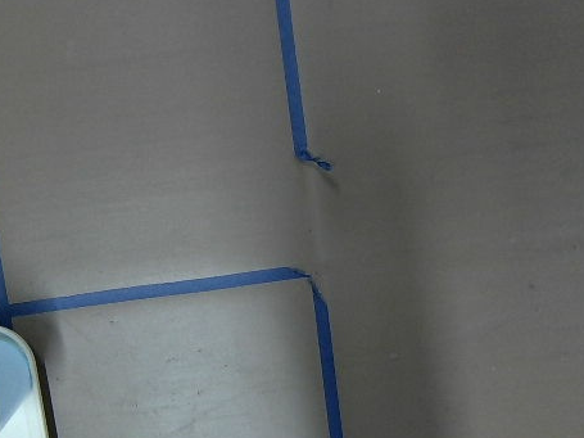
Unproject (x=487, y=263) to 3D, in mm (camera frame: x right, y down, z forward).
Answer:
(146, 34, 450)

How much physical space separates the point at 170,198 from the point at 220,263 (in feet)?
0.20

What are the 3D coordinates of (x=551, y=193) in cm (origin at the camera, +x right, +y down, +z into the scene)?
(19.2, -1.9, 44.9)

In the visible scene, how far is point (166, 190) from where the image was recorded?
442 millimetres

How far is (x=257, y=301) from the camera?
0.45 meters

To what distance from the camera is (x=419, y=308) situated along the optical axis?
45.1 cm

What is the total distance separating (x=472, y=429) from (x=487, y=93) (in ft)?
0.83

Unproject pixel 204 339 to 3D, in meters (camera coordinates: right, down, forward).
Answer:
(-0.066, 0.092, 0.447)

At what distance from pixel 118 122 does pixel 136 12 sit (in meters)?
0.08

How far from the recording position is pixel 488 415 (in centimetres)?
45.6

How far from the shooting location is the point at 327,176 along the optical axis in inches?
17.50

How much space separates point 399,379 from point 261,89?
0.794 feet

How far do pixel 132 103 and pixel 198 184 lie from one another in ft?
0.25

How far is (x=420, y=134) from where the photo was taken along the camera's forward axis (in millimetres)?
445

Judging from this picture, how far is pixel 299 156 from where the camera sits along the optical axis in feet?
1.45

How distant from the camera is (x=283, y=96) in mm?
441

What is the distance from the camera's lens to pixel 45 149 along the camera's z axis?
43.8cm

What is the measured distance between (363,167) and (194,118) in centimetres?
13.0
